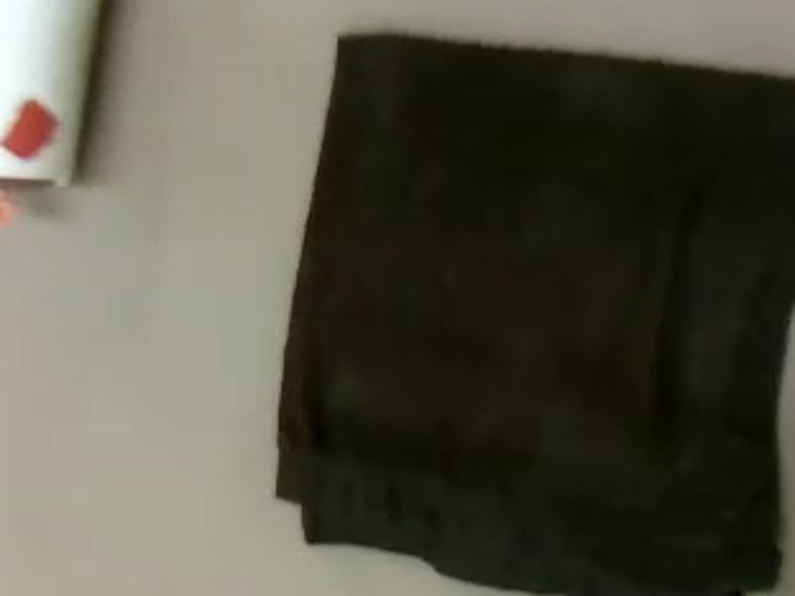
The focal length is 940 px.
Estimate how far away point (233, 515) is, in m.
0.329
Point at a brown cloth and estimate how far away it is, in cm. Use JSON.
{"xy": [558, 254], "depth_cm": 27.0}
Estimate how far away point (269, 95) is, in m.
0.307
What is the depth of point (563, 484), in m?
0.270
